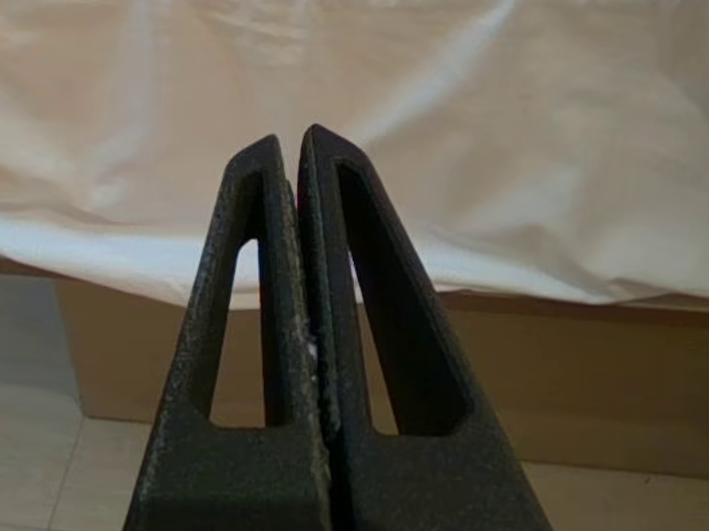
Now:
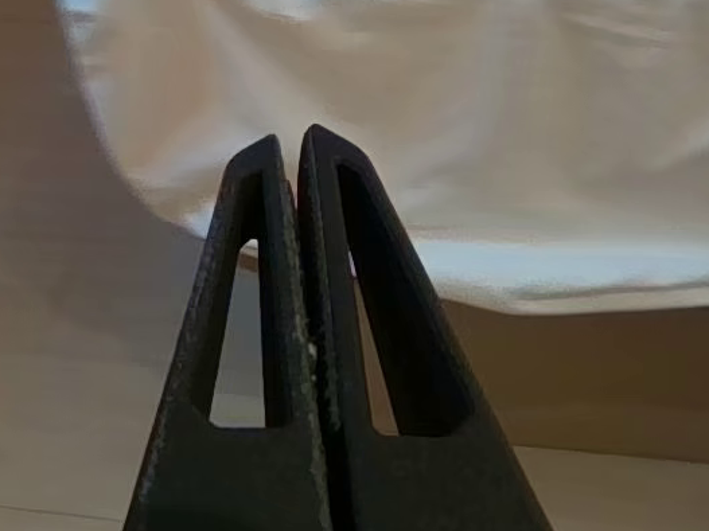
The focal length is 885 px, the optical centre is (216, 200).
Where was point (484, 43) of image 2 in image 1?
[138, 41]
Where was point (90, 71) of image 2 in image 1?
out of view
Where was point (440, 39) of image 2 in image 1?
[98, 37]
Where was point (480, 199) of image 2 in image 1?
[167, 194]
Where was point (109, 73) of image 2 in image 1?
out of view
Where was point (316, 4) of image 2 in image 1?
out of view
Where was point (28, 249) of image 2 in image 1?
out of view
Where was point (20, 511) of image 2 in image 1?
out of view
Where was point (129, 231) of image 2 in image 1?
out of view
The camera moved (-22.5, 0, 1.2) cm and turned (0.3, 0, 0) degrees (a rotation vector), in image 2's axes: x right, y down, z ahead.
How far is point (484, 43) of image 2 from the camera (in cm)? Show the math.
Same point in image 1: (138, 41)
Lens distortion: small
Corrected for the turn = (138, 41) rotated by (-0.3, 0, 0) degrees = (138, 46)
Parallax in x = 138 - 484 = -346 px
Pixels from centre = 138 - 216 = -78 px
Depth = (focal length * move right - pixels from centre * move ahead) / parallax = (885 * (-22.5) - (-78) * 1.2) / (-346) = (-19912.5 - (-93.6)) / (-346) = -19818.9 / (-346) = 57.3 cm
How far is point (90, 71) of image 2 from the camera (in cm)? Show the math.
Same point in image 1: out of view, so can't triangulate
Estimated depth: about 64.1 cm
